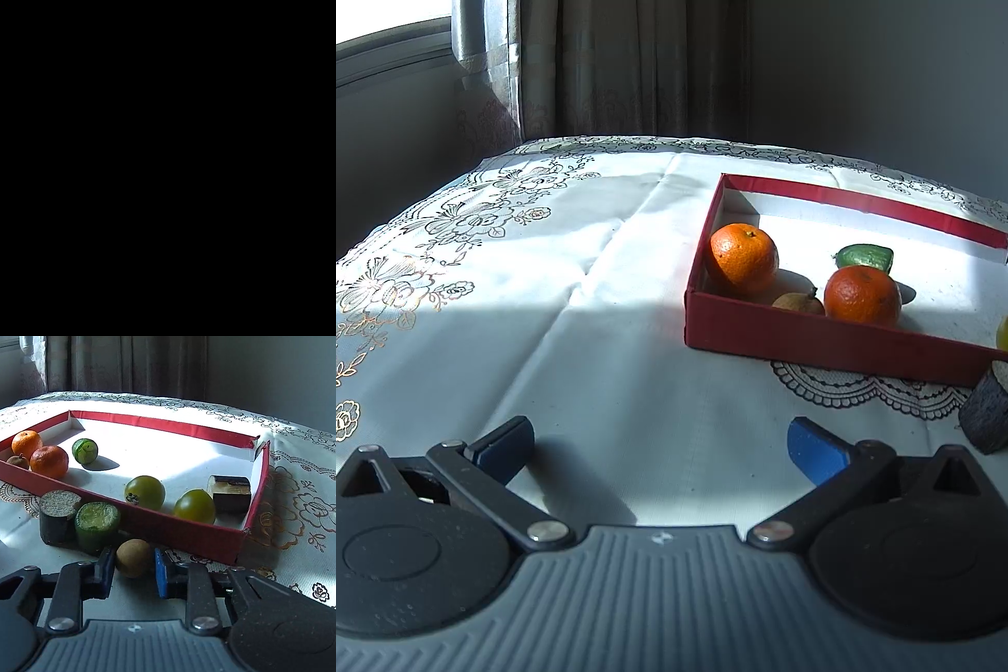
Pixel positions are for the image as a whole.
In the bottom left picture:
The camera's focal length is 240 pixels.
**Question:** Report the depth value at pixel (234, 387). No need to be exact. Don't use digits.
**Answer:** One hundred twelve centimetres

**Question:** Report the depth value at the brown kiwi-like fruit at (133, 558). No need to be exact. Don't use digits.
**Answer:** Twelve centimetres

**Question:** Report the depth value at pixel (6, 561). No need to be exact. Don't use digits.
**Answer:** Sixteen centimetres

